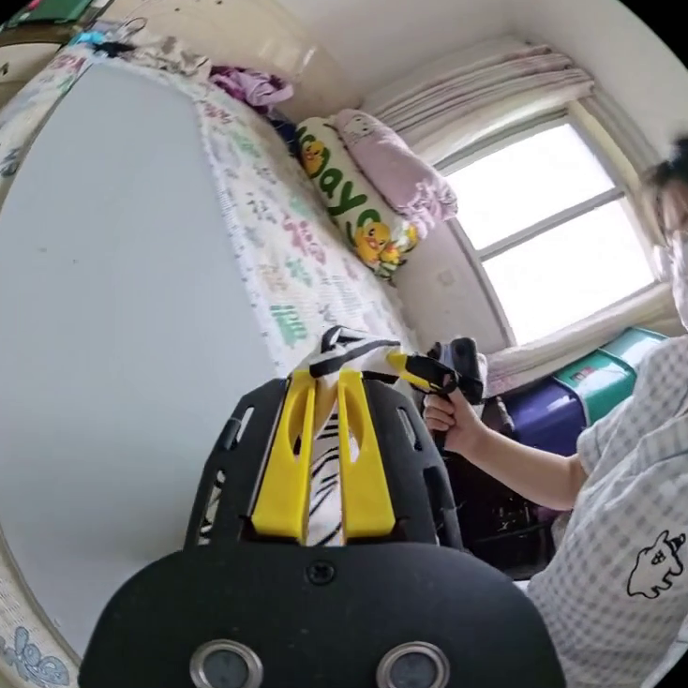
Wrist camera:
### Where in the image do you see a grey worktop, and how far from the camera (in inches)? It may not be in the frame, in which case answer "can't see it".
[108, 329], 8.2 inches

